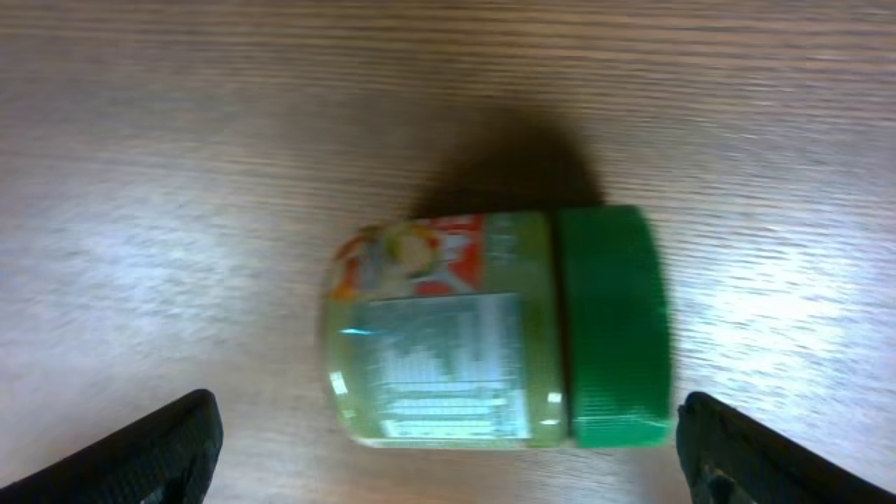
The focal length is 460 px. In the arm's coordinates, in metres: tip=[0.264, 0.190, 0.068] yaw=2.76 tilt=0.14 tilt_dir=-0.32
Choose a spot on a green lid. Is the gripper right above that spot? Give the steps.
Green lid: at (620, 385)
Going straight down, the gripper lands at: (452, 373)
Gap right in the picture ≈ 0.039 m
Gap up in the picture ≈ 0.000 m
Picture right, in the arm's axes = (cos(yaw), sin(yaw)) = (cos(2.76), sin(2.76)) = (-0.928, 0.372)
Picture up, in the arm's axes = (-sin(yaw), cos(yaw)) = (-0.372, -0.928)
Move = gap right * picture right + gap up * picture up = 0.039 * (-0.928, 0.372) + 0.000 * (-0.372, -0.928) = (-0.036, 0.015) m
New position = tip + move = (0.264, 0.190) + (-0.036, 0.015) = (0.228, 0.205) m
Distance to move = sqrt((-0.036)^2 + 0.015^2) = 0.039 m
Lined up (within 0.02 m)? 0.039 >= 0.02, so no
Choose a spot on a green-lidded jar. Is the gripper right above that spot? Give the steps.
Green-lidded jar: at (462, 293)
Going straight down, the gripper lands at: (452, 373)
Gap right in the picture ≈ 0.001 m
Gap up in the picture ≈ 0.017 m
Picture right, in the arm's axes = (cos(yaw), sin(yaw)) = (cos(2.76), sin(2.76)) = (-0.928, 0.372)
Picture up, in the arm's axes = (-sin(yaw), cos(yaw)) = (-0.372, -0.928)
Move = gap right * picture right + gap up * picture up = 0.001 * (-0.928, 0.372) + 0.017 * (-0.372, -0.928) = (-0.007, -0.015) m
New position = tip + move = (0.264, 0.190) + (-0.007, -0.015) = (0.257, 0.175) m
Distance to move = sqrt((-0.007)^2 + (-0.015)^2) = 0.017 m
Lined up (within 0.02 m)? 0.017 < 0.02, so yes
